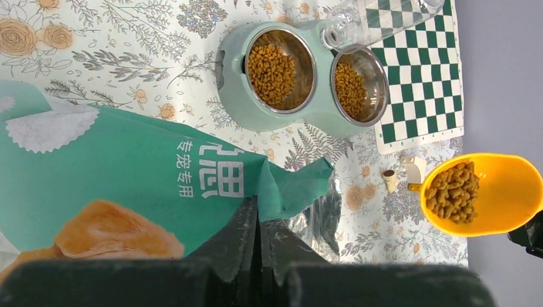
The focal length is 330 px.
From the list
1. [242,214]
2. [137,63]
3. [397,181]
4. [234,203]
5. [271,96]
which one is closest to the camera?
[242,214]

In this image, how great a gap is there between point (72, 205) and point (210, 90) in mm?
309

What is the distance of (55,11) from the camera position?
0.366m

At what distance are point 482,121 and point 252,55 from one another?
24.77 inches

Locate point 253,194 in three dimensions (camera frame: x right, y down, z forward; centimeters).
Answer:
(-0.9, 1.9, 15.4)

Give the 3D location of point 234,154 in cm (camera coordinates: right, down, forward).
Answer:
(-1.8, 0.1, 15.6)

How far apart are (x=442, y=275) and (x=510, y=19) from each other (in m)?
0.924

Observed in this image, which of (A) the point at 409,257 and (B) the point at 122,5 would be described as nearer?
(B) the point at 122,5

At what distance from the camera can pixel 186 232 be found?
0.529 feet

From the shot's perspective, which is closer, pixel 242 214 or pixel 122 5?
pixel 242 214

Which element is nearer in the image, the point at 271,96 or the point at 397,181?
the point at 271,96

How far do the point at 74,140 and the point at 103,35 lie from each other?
0.272 m

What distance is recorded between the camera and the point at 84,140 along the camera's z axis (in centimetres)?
17.4

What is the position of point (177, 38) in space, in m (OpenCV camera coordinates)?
(-0.126, -0.152, 0.440)

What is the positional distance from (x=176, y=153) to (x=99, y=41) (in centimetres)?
30.8

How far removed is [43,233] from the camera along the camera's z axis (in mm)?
184

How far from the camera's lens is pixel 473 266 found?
2.730 feet

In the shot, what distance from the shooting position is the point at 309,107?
0.489 m

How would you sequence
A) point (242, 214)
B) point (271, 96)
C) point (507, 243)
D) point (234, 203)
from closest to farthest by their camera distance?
point (242, 214) → point (234, 203) → point (271, 96) → point (507, 243)

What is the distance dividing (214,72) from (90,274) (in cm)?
45.6

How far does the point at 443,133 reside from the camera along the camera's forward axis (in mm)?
758

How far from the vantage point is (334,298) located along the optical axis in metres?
0.031

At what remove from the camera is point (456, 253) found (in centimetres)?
77.4
